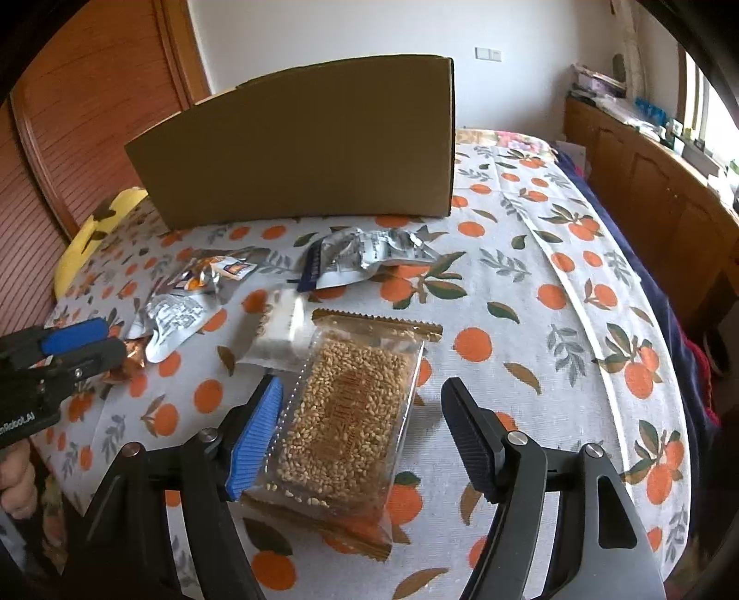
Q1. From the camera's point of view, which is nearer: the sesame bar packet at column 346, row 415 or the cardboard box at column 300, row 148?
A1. the sesame bar packet

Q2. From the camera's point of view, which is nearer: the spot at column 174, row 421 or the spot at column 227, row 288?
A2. the spot at column 174, row 421

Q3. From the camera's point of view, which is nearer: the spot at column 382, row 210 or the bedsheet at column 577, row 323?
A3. the bedsheet at column 577, row 323

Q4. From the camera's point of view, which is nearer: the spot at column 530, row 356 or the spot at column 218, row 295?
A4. the spot at column 530, row 356

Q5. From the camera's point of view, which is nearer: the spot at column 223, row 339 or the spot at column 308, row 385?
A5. the spot at column 308, row 385

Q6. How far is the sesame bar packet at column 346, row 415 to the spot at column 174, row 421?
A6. 108 millimeters

